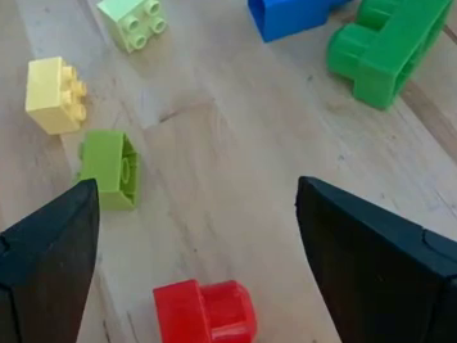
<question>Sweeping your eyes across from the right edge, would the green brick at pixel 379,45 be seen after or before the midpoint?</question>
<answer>before</answer>
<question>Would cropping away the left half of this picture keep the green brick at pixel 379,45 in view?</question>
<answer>yes</answer>
